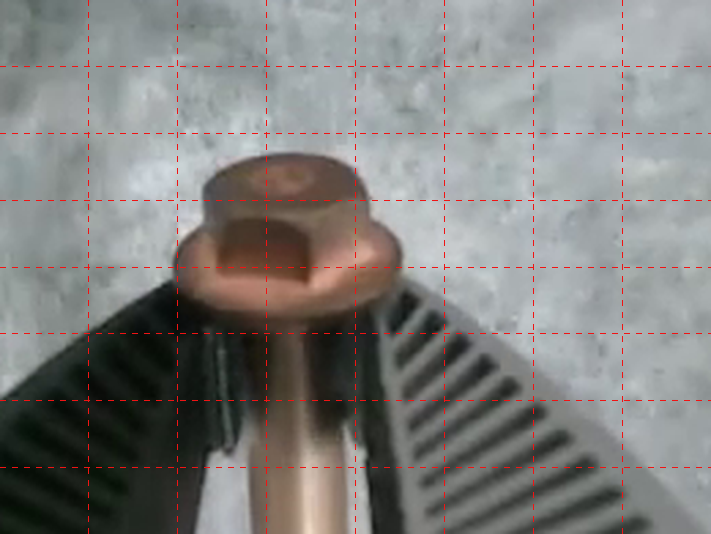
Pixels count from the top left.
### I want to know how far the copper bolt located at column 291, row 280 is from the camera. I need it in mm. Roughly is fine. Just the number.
117

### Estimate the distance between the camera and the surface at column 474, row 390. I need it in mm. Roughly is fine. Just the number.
107

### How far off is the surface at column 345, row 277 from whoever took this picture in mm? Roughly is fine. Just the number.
117

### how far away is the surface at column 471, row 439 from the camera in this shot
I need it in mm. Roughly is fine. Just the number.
102

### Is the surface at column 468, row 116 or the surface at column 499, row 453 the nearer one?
surface at column 499, row 453

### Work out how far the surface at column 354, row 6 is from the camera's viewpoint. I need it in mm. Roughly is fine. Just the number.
168

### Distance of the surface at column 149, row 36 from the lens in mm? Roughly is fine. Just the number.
168

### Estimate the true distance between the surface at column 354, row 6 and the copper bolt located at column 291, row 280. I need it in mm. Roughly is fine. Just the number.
63

